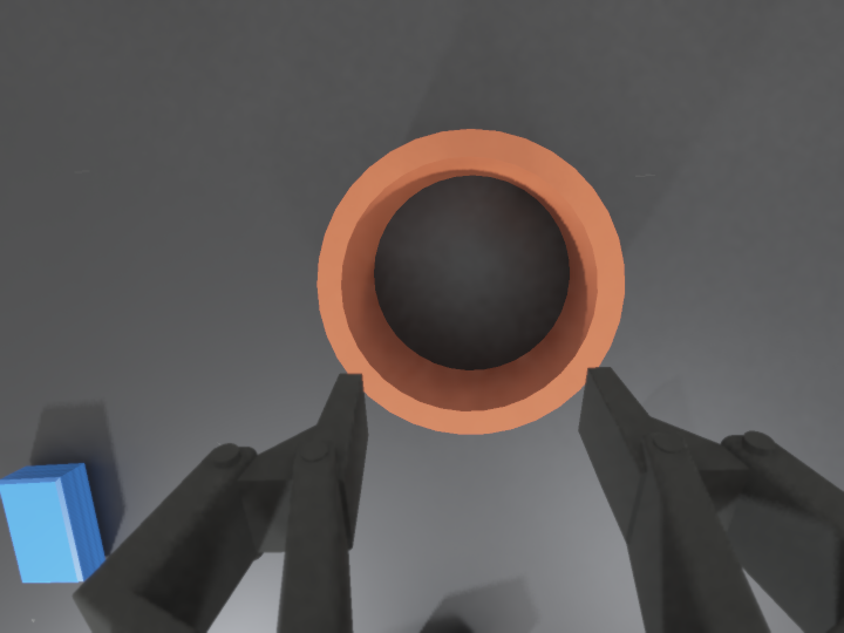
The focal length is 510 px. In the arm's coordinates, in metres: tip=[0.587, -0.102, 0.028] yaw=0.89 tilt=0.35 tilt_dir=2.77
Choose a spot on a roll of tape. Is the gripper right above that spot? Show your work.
Roll of tape: at (440, 385)
Spot straight below the gripper: (477, 330)
Error right in the picture: about -0.014 m
Error up in the picture: about -0.015 m
Picture right, in the arm's axes = (cos(yaw), sin(yaw)) = (cos(0.89), sin(0.89)) = (0.629, 0.777)
Picture up, in the arm's axes = (-sin(yaw), cos(yaw)) = (-0.777, 0.629)
Move = error right * picture right + error up * picture up = -0.014 * (0.629, 0.777) + (-0.015) * (-0.777, 0.629) = (0.003, -0.020) m
Target = tip + move = (0.587, -0.102) + (0.003, -0.020) = (0.590, -0.122) m
Length of the move = sqrt(0.003^2 + (-0.020)^2) = 0.02022 m
Lined up (within 0.02 m)? 0.02022 >= 0.02, so no
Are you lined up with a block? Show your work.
Block: at (53, 523)
Spot straight below the gripper: (477, 330)
Error right in the picture: about -0.183 m
Error up in the picture: about -0.080 m
Picture right, in the arm's axes = (cos(yaw), sin(yaw)) = (cos(0.89), sin(0.89)) = (0.629, 0.777)
Picture up, in the arm's axes = (-sin(yaw), cos(yaw)) = (-0.777, 0.629)
Move = error right * picture right + error up * picture up = -0.183 * (0.629, 0.777) + (-0.080) * (-0.777, 0.629) = (-0.053, -0.193) m
Target = tip + move = (0.587, -0.102) + (-0.053, -0.193) = (0.534, -0.295) m
Length of the move = sqrt((-0.053)^2 + (-0.193)^2) = 0.200 m
Lined up (within 0.02 m)? 0.200 >= 0.02, so no
